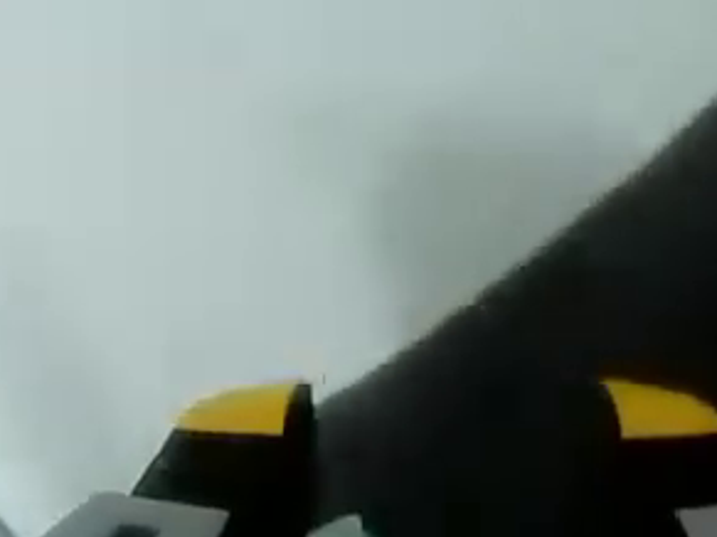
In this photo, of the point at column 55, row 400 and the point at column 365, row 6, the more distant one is the point at column 55, row 400.
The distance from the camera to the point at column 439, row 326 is 54.8cm.
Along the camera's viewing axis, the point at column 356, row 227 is 53.9cm out.
